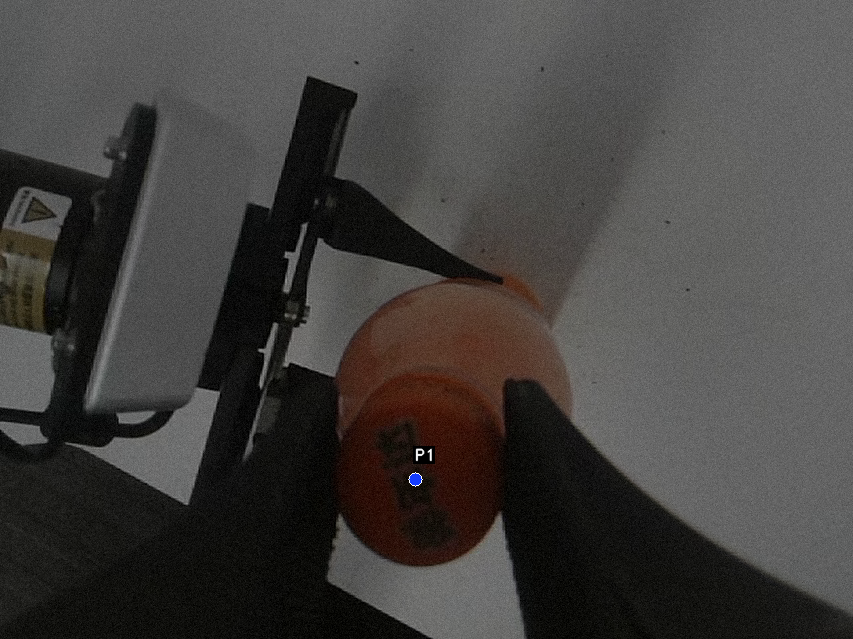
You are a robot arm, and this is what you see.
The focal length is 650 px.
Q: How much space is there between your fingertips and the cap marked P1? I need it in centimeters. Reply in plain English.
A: The distance separating the cap marked P1 from the fingertips is 1.5 cm.
